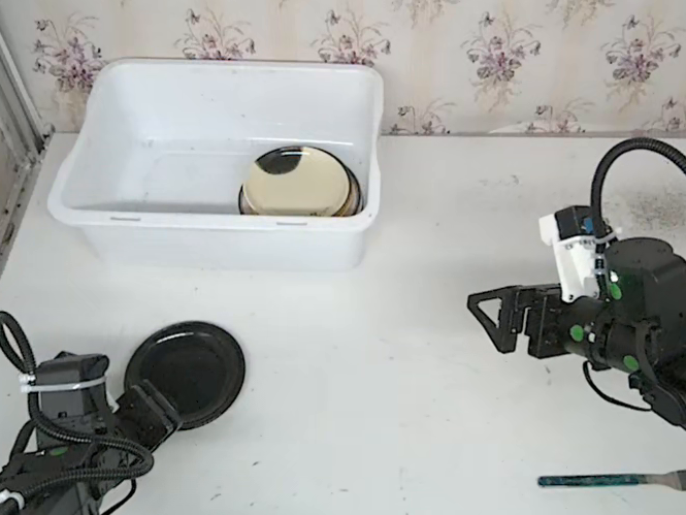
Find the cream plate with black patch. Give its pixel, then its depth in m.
(287, 182), 1.103 m
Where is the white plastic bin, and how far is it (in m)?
(150, 174), 1.190 m
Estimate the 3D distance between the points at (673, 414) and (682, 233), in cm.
58.7
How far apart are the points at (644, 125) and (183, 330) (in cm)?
83.2
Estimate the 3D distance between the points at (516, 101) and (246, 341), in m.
0.60
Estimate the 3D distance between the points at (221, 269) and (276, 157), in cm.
18.1
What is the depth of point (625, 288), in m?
0.64
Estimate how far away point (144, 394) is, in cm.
81.3
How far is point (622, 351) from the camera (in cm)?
67.3
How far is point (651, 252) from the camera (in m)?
0.64
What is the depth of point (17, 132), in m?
1.21
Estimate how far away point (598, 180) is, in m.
0.68
